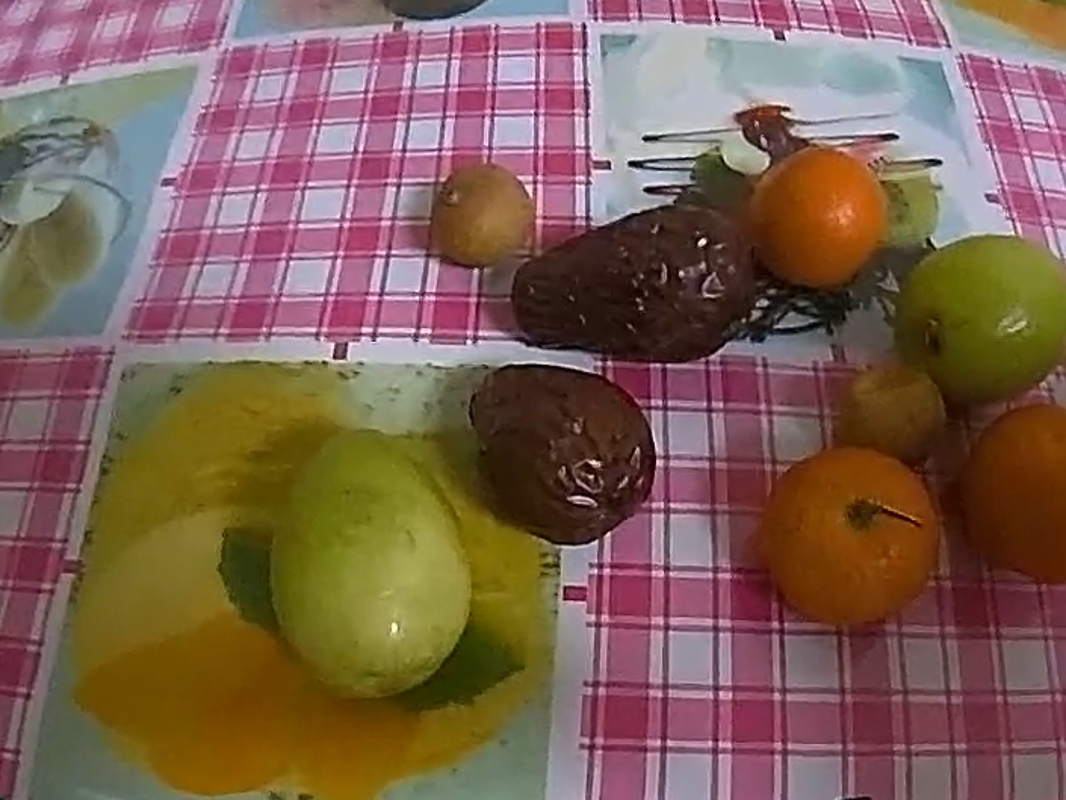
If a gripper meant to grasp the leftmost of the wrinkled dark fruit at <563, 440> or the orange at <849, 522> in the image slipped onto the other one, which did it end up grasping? the orange
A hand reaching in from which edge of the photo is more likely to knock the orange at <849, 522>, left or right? right
